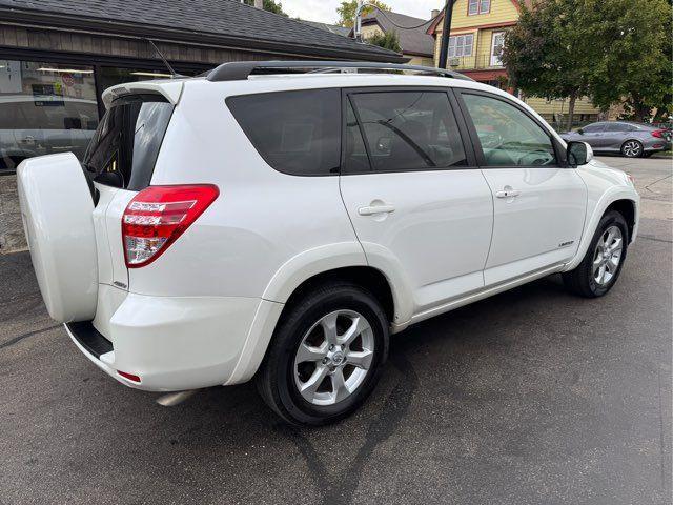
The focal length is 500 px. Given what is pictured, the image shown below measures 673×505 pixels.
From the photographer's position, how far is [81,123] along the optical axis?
736cm

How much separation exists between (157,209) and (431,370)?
79.9 inches

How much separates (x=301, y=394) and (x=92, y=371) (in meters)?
1.61

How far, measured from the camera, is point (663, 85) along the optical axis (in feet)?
73.6

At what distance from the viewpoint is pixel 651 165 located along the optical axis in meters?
15.3

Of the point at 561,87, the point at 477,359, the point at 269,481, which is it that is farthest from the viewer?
the point at 561,87

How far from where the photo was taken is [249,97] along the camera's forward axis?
2316 millimetres

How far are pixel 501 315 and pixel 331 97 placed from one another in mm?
2417

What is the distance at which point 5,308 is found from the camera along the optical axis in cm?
429

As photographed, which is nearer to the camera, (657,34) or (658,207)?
(658,207)

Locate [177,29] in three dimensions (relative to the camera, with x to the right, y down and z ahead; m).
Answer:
(-2.25, -3.15, 7.07)

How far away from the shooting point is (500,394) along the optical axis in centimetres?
296

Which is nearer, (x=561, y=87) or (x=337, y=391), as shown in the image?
(x=337, y=391)

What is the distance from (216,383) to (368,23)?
162ft

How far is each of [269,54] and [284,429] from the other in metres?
7.41

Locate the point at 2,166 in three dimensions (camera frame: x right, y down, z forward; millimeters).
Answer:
(-4527, -1162, 6770)

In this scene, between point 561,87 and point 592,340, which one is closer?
point 592,340

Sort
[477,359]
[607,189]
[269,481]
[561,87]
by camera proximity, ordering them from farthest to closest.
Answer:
[561,87]
[607,189]
[477,359]
[269,481]

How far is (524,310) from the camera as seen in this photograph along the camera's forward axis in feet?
13.7

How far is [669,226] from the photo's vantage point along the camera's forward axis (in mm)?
7254

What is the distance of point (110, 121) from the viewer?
8.87 ft

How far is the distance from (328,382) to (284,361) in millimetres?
447

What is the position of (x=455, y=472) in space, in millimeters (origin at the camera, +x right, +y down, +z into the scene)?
(559, 1032, 2338)
